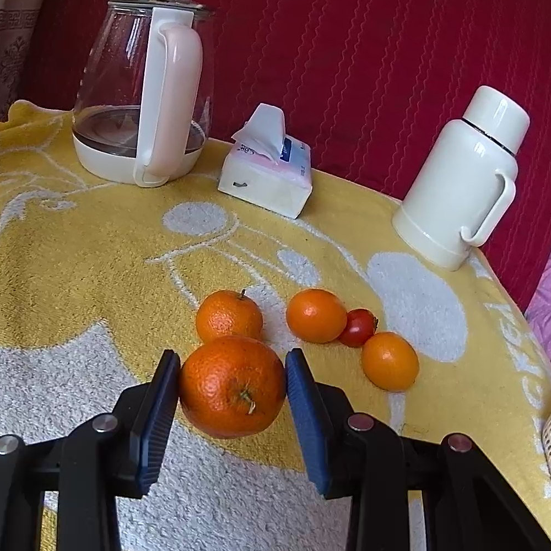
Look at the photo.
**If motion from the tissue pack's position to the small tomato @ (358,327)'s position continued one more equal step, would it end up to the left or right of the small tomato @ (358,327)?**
Right

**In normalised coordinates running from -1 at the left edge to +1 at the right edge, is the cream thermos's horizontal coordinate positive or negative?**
Positive

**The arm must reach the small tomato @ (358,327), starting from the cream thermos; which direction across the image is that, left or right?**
Left

